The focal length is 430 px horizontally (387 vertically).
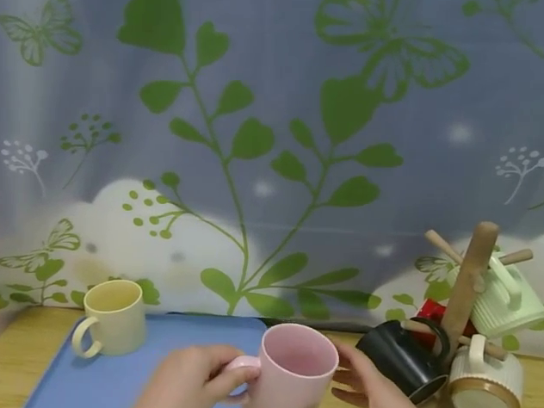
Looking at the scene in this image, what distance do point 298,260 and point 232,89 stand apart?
0.925ft

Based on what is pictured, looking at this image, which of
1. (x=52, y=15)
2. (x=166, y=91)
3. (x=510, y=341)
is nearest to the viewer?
(x=52, y=15)

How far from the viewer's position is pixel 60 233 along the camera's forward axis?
25.29 inches

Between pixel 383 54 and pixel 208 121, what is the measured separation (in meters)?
0.211

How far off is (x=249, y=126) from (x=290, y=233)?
0.174 m

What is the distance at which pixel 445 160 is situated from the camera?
0.508m

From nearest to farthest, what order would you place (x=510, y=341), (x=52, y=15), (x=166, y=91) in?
1. (x=52, y=15)
2. (x=166, y=91)
3. (x=510, y=341)

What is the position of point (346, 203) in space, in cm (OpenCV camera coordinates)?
(9.6, -0.1, 55.0)

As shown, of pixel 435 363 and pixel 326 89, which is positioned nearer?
pixel 326 89

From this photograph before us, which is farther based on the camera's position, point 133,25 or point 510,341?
point 510,341

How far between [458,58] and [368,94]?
97 mm

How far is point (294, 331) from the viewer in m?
0.445

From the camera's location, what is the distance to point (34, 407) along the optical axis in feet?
1.845

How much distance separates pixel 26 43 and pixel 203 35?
178 millimetres

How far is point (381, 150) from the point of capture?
1.639ft

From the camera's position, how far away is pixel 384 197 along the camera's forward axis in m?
0.542

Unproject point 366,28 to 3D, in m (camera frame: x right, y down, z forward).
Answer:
(0.096, -0.196, 0.431)

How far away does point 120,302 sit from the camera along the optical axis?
2.122ft

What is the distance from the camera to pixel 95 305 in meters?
0.643

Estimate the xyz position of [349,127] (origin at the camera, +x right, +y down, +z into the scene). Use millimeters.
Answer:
(90, -97, 494)

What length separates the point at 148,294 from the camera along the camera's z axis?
2.254 ft

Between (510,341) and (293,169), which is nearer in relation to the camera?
(293,169)

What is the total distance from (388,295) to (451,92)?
0.357m
